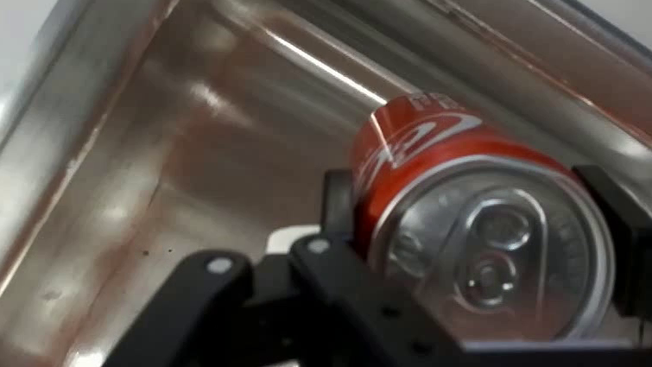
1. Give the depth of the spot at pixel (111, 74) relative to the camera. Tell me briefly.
I'd estimate 237 mm.
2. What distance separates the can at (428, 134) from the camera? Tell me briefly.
Maybe 165 mm.
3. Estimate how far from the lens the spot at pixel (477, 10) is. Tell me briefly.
About 263 mm.
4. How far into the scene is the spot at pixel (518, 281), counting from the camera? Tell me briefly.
Close to 153 mm.
